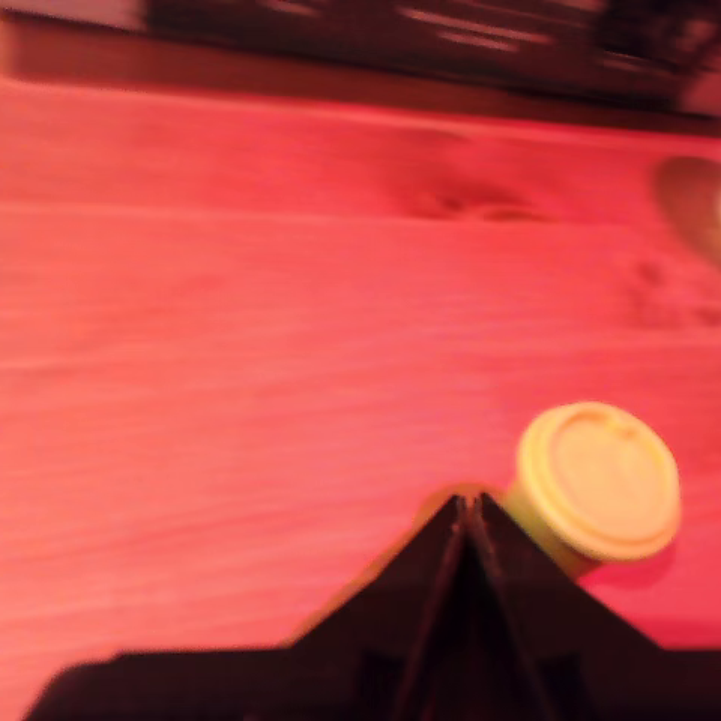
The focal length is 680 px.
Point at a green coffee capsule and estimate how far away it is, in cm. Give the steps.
Pixel: (600, 481)
Endpoints: (532, 423), (658, 552)
Apparent size = √((658 − 532)² + (552 − 423)²) = 180 px
Actual size ≈ 3.0 cm
Depth = focal length × actual size ÷ apparent size = 680 × 3.0 ÷ 180 = 11.3 cm
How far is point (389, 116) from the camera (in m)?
0.23
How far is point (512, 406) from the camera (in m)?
0.17
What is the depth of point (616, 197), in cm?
25.0
